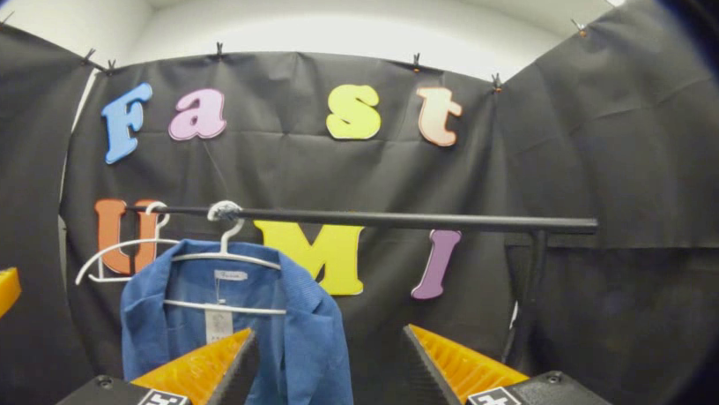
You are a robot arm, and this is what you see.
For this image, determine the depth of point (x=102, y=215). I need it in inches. Approximately 27in
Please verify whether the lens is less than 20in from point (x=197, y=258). Yes
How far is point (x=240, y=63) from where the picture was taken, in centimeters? Approximately 91cm
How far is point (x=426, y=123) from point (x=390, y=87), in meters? Approximately 0.21m
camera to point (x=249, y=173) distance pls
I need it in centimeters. Approximately 86cm
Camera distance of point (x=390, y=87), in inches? Approximately 40in
